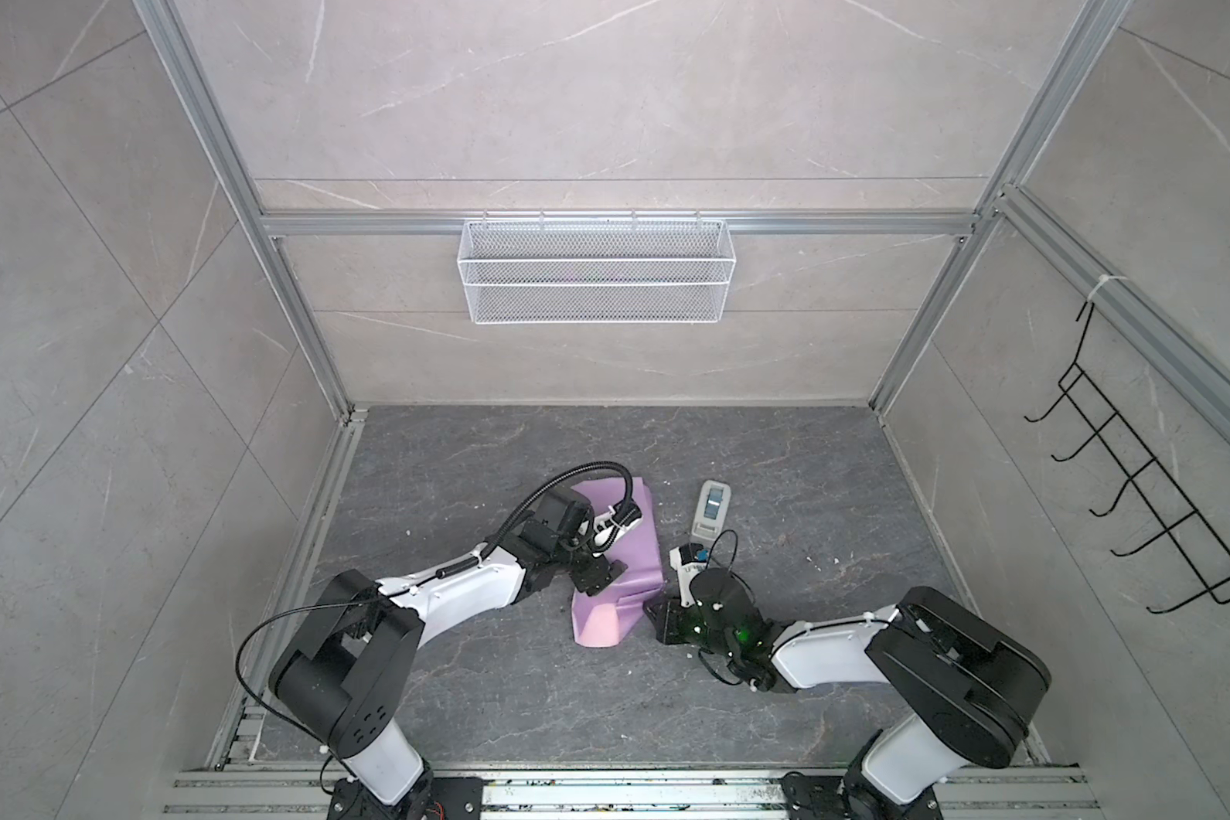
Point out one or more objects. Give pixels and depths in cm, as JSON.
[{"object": "white wire mesh basket", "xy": [682, 275], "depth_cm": 90.3}]
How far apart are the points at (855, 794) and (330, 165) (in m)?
1.13
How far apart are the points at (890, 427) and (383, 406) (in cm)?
112.5
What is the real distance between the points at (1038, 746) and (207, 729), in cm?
125.9
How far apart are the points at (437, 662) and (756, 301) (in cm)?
84.4
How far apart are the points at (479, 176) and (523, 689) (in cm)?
80.1
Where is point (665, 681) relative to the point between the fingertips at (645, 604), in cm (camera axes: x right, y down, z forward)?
2.4, 10.2, -5.6
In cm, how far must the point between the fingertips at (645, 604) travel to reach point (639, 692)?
13.4
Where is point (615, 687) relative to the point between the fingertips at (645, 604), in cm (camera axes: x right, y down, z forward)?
-5.2, 10.9, -6.1
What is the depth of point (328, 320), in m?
1.10
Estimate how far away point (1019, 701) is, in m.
0.46
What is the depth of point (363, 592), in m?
0.49
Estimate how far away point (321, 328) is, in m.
1.12
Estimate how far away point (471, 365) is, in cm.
118.3
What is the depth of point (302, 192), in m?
0.91
